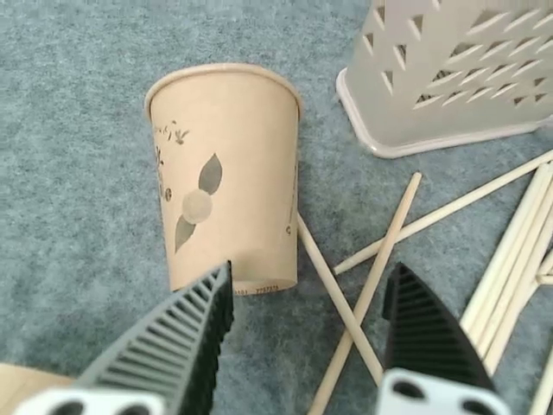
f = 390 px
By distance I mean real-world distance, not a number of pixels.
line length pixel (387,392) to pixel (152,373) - 5 cm
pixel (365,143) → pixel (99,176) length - 14 cm
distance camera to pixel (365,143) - 22 cm
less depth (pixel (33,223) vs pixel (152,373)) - pixel (152,373)
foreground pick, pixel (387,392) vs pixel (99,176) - pixel (387,392)
